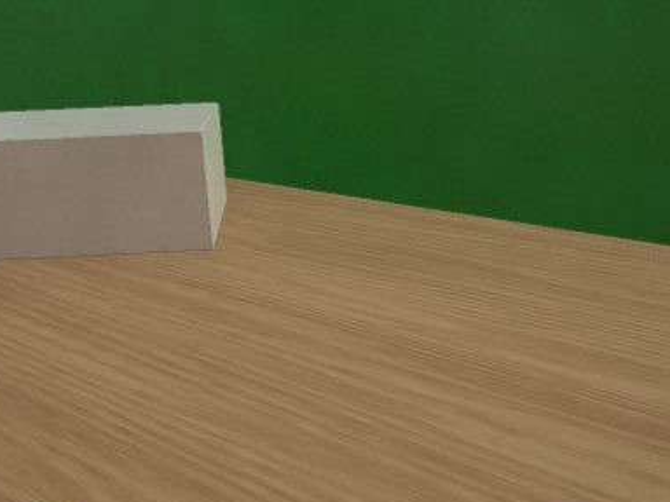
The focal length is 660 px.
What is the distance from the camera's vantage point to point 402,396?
228 millimetres

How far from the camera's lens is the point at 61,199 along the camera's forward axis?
34.6 centimetres

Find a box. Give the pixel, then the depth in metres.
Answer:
(60, 183), 0.343 metres

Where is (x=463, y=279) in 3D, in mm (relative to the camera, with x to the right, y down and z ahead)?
(61, 14, 318)

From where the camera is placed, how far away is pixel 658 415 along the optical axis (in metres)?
0.216

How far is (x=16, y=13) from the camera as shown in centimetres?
91.5

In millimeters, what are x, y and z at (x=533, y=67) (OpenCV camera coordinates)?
(168, -156, 564)

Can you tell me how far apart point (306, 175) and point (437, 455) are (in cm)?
55.5

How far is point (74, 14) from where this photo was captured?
85.1 centimetres

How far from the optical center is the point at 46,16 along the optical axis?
2.895 ft

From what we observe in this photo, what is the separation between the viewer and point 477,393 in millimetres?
229

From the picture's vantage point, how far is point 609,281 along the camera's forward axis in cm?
31.2
